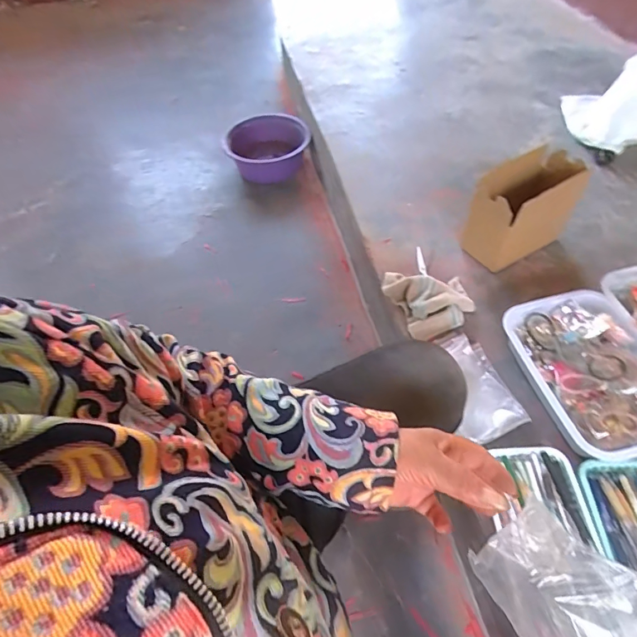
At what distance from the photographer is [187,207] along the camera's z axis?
1.41m

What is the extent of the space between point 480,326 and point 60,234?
1403 millimetres

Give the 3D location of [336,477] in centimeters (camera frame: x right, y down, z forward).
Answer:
(1.4, 12.7, 34.1)

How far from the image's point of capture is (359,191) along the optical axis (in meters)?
1.11

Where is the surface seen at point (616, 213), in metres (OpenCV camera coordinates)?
(0.705, -0.249, 1.009)

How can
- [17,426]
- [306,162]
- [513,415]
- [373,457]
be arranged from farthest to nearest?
[306,162], [513,415], [373,457], [17,426]

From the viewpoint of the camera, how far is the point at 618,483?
618 mm

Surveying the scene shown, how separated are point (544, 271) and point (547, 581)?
758 mm

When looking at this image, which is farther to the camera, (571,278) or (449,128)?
(449,128)

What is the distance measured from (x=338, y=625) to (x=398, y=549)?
50.6 centimetres

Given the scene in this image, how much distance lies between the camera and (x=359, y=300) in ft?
3.64

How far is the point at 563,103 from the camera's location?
128.0 centimetres

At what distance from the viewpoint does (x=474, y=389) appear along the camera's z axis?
0.76m

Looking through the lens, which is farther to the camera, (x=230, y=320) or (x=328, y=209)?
(x=328, y=209)

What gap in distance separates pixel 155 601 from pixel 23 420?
9.9cm

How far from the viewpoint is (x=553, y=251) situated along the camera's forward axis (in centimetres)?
94.1

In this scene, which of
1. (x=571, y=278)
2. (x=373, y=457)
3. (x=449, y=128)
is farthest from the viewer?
(x=449, y=128)

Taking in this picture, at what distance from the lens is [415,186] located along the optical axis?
118.6 cm

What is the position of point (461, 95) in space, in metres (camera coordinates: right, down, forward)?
(0.438, -0.684, 1.307)

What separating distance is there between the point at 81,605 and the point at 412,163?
125.5 cm

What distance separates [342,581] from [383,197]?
878 millimetres

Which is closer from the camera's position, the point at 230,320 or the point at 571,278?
the point at 571,278

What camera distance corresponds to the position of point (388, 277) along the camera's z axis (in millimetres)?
882
